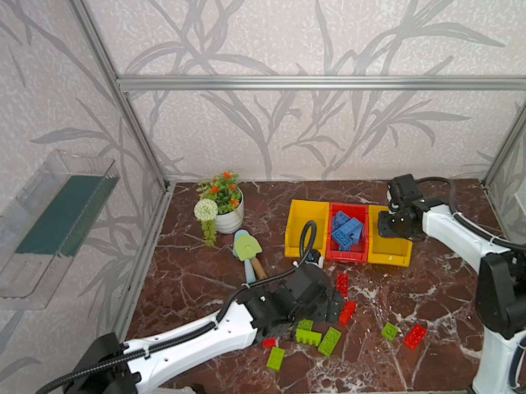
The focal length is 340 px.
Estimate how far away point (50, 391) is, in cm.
40.0
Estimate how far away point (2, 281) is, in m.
0.621
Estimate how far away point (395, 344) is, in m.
0.869
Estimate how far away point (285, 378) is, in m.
0.820
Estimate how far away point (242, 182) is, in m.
1.242
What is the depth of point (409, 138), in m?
1.141
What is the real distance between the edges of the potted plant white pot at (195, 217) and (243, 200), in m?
0.148
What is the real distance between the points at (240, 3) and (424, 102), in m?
0.581
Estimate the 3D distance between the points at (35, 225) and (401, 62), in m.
0.957
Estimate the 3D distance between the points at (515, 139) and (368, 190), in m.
0.491
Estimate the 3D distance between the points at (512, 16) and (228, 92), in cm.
76.9
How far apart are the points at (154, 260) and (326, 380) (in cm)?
60.7
